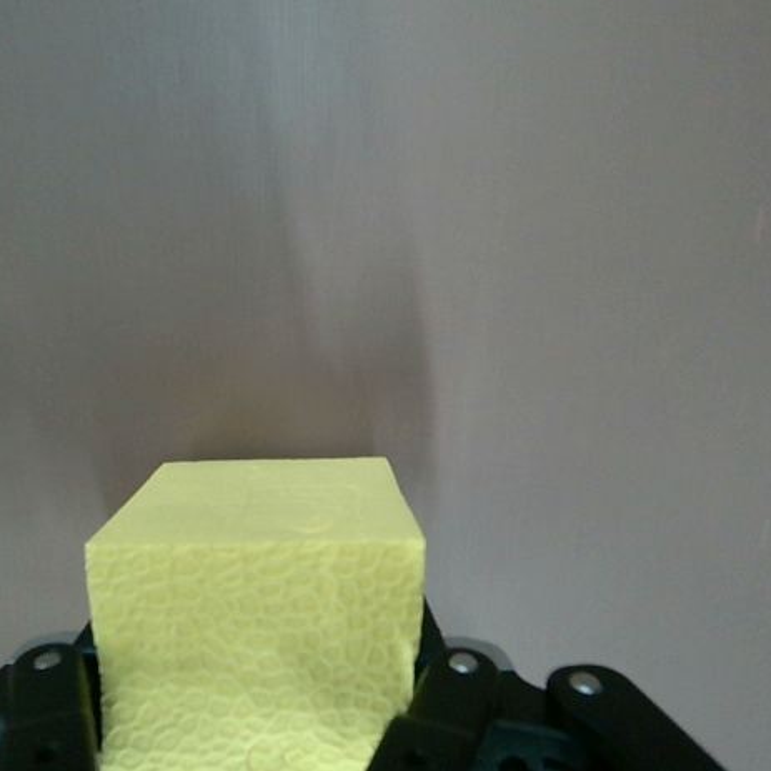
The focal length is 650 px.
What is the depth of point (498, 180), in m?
0.175
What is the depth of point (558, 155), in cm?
17.6
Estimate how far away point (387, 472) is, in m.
0.158
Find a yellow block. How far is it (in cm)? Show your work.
Position in the image: (257, 588)
Opposite edges: (92, 615), (420, 615)
Span in pixels = 420 − 92 = 328 px
Real span ≈ 5.8 cm
Depth = focal length × real span ÷ span in pixels = 650 × 5.8 ÷ 328 = 11.5 cm
